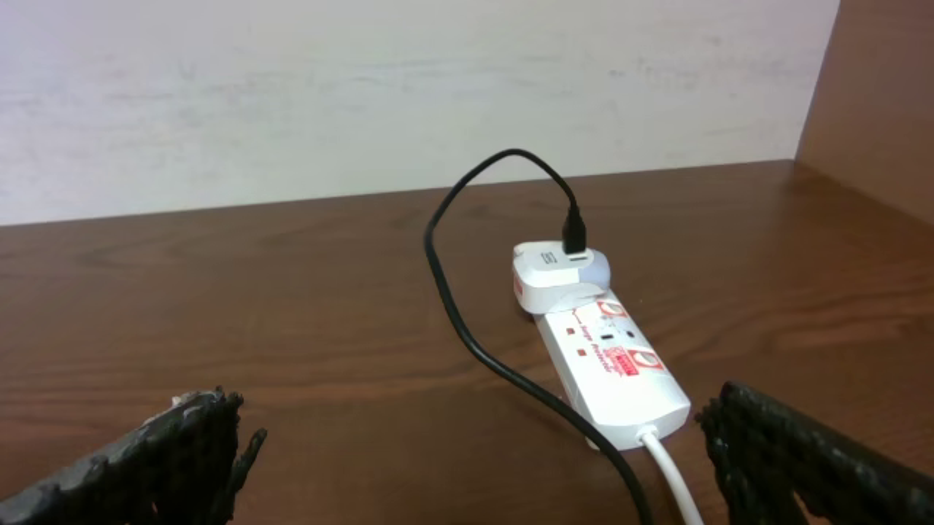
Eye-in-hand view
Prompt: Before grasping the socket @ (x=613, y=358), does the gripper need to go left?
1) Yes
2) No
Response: 2

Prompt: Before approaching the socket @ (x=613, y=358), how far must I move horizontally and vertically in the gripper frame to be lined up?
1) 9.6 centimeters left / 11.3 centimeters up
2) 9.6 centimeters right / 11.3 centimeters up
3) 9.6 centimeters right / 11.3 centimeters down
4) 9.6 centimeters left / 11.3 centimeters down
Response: 3

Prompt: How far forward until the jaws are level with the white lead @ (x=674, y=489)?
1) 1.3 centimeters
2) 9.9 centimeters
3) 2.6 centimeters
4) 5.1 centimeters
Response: 2

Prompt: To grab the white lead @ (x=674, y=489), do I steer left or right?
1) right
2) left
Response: 1

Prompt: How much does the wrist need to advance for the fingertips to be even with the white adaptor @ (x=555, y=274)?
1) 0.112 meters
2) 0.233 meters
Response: 2

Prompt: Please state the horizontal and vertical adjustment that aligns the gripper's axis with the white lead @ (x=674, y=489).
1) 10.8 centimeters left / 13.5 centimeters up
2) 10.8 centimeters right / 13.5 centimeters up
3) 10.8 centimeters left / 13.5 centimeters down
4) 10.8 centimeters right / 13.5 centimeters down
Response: 4

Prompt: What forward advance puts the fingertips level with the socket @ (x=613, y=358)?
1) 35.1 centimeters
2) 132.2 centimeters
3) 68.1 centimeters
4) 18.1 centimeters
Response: 4

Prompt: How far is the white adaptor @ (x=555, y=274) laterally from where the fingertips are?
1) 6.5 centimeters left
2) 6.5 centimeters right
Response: 2

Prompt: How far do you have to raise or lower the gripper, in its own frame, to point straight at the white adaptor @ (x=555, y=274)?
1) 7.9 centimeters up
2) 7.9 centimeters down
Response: 2

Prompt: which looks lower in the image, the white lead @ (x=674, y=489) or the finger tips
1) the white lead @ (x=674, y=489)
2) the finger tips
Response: 1

